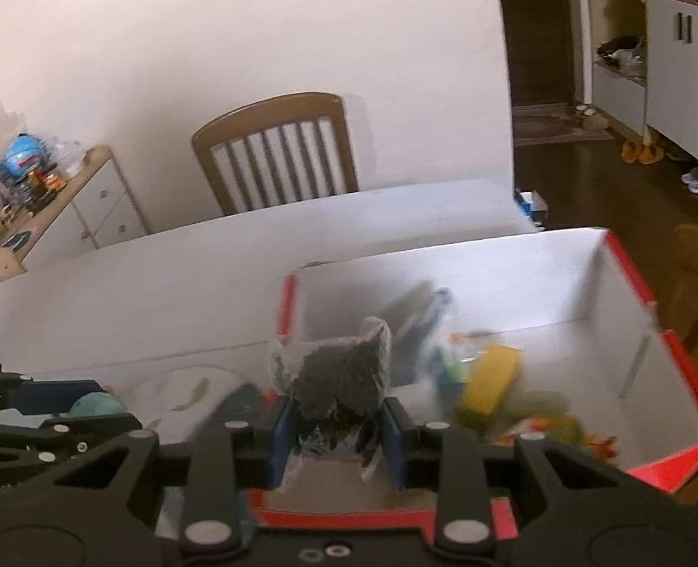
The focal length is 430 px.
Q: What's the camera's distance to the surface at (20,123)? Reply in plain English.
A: The camera is separated from the surface at (20,123) by 112.5 centimetres.
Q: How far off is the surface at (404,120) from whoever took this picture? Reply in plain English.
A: From the viewpoint of this photo, the surface at (404,120) is 127.9 centimetres away.
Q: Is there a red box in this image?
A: Yep.
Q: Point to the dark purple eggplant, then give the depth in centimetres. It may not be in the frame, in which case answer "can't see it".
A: can't see it
